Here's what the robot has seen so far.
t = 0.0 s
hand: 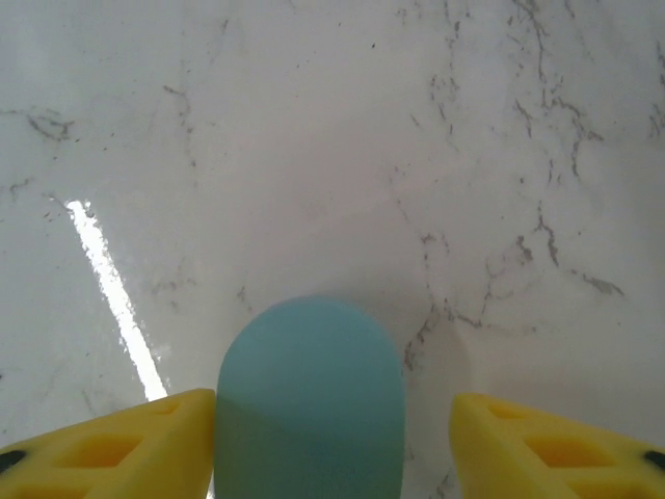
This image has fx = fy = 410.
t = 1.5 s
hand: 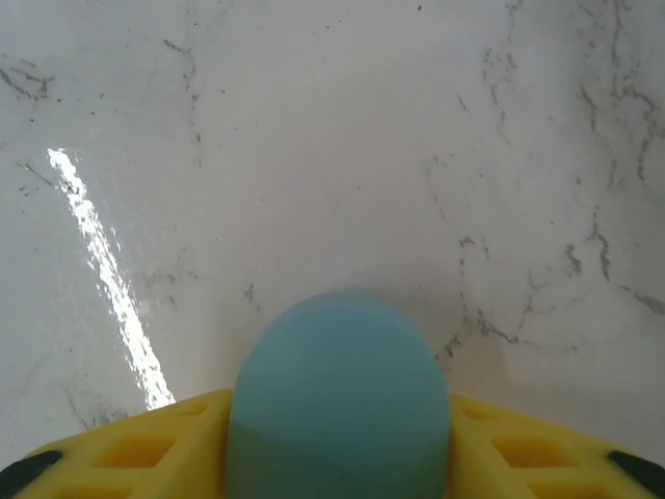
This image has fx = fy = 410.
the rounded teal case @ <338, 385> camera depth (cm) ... 7
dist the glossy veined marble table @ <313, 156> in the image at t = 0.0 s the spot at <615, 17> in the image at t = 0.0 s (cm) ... 8
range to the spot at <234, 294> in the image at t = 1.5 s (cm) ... 10
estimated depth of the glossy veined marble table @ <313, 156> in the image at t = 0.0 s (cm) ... 11
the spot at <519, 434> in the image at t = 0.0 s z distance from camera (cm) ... 7
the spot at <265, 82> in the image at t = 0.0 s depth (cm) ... 11
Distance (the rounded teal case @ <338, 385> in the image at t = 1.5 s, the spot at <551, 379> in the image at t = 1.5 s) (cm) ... 6
